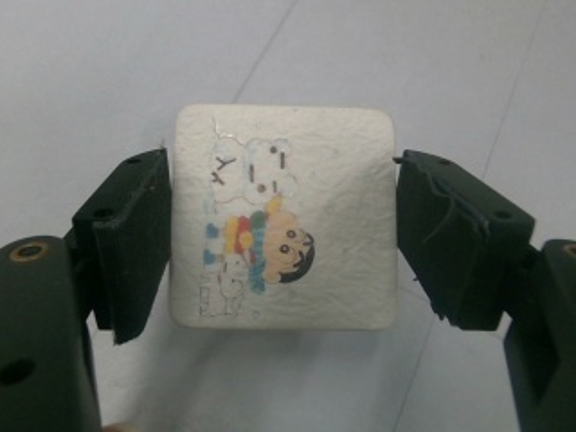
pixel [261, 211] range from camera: 0.09 meters
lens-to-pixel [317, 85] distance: 0.15 meters
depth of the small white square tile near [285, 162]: 0.09 meters
